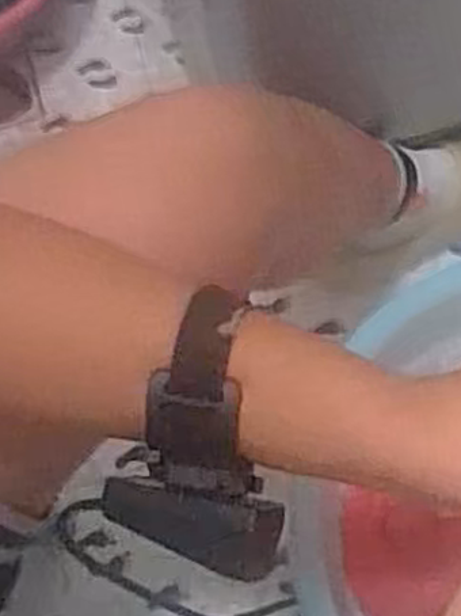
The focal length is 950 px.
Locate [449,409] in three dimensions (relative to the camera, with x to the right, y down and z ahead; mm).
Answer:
(79, 36, 350)

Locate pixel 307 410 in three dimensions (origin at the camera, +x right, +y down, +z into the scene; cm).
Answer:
(2.8, 3.7, 35.9)

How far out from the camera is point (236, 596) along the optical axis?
83.4 centimetres

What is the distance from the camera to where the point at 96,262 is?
0.399 meters

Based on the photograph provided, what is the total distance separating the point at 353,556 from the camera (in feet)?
1.982

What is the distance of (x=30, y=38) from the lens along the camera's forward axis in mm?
1057

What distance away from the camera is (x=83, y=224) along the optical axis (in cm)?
40.8

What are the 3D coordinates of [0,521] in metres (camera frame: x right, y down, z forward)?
(-0.111, 0.101, 0.485)

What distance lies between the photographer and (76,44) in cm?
104.4

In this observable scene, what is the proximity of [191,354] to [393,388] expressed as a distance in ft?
0.252

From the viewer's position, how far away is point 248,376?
14.36 inches

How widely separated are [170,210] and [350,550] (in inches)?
11.33

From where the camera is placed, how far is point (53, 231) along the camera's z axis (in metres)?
0.400

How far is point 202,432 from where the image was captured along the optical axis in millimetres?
378

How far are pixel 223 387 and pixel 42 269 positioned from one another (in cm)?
9.4
